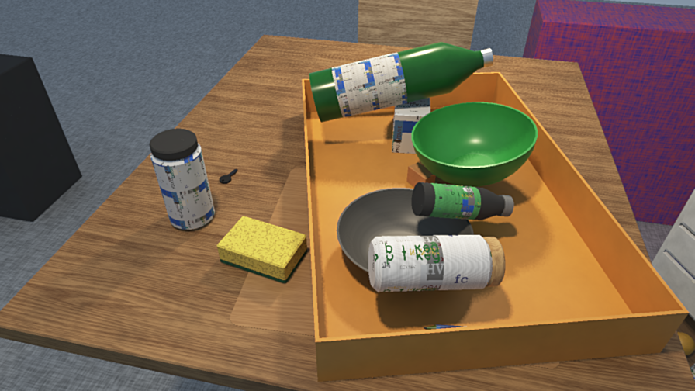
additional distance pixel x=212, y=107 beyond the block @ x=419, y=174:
9in
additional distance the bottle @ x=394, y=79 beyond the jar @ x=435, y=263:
11in
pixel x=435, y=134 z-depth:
33in
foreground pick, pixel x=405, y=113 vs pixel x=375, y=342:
Pixel x=375, y=342
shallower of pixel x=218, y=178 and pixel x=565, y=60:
Pixel x=218, y=178
